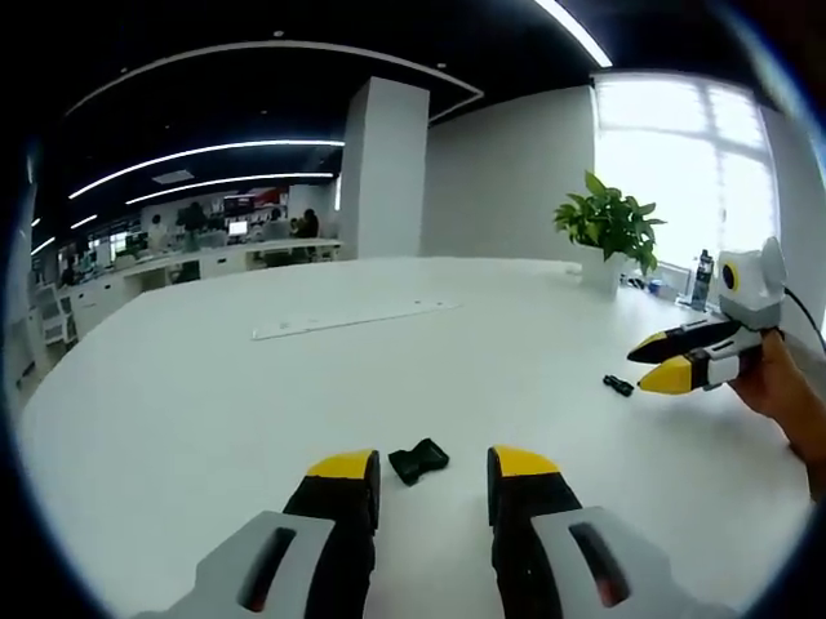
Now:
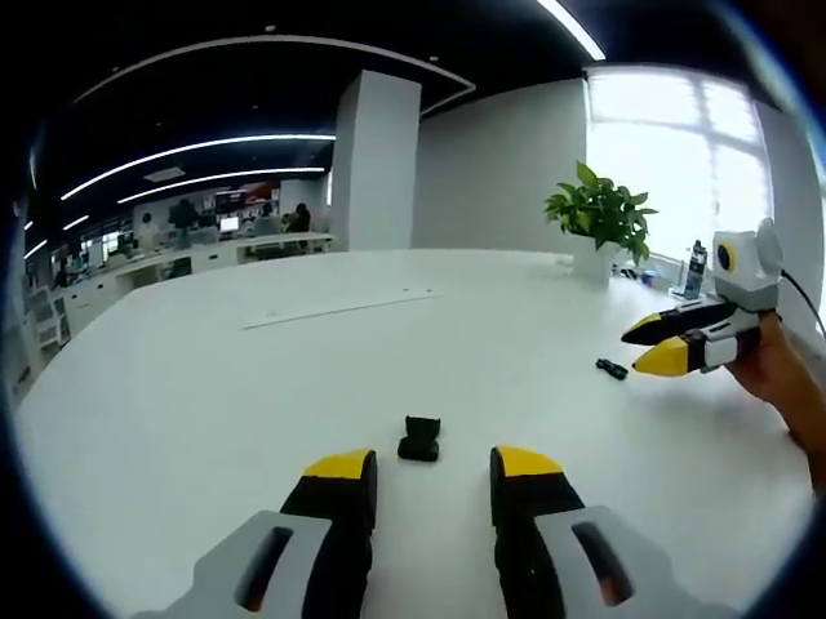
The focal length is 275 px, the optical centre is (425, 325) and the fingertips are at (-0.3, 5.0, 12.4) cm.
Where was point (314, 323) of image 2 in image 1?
[323, 334]
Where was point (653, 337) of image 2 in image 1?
[658, 355]
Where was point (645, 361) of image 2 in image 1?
[651, 379]
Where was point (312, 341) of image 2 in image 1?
[322, 353]
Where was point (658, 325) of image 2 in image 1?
[664, 344]
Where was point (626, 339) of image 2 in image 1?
[632, 358]
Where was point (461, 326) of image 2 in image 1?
[469, 341]
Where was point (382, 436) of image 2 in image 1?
[387, 447]
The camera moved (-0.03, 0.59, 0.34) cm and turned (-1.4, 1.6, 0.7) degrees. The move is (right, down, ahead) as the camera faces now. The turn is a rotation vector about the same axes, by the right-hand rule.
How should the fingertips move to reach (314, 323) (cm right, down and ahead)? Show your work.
In image 1: (323, 334)
Lens distortion: small
Without the rotation = (323, 334) rotated by (1.4, -1.6, -0.7) degrees = (314, 329)
Shift in y = 329 − 323 = 6 px, too small to triangulate
Estimated depth ≈ 27.9 cm
Right of the camera ≈ -12.0 cm
Down from the camera ≈ -0.2 cm
Offset = (right, down, depth) − fingertips = (-12.0, -0.2, 27.9) − (-0.3, 5.0, 12.4) = (-11.7, -5.2, 15.5) cm
Between the fingers? no
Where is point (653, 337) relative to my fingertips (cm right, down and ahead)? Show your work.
In image 1: (658, 355)
Lens distortion: too large to triangulate
Estimated depth ≈ 20.1 cm
Right of the camera ≈ 22.5 cm
Down from the camera ≈ 1.2 cm
Offset = (right, down, depth) − fingertips = (22.5, 1.2, 20.1) − (-0.3, 5.0, 12.4) = (22.8, -3.8, 7.7) cm
Between the fingers? no
